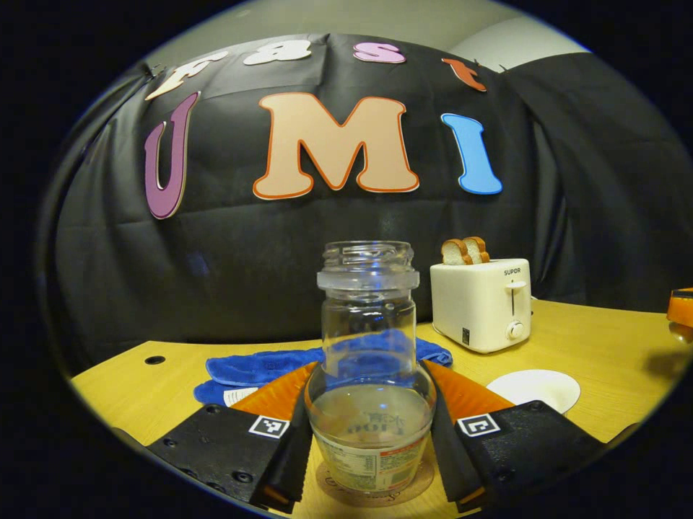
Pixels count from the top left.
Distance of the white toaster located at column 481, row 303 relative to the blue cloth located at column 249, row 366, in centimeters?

36.3 cm

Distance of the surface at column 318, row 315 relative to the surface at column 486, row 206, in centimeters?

49.5 cm

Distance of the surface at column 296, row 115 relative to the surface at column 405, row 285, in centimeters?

49.7 cm

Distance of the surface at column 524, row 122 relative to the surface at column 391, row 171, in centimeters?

69.4 cm

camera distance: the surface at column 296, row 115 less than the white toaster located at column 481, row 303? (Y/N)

N

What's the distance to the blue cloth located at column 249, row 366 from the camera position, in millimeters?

286 mm

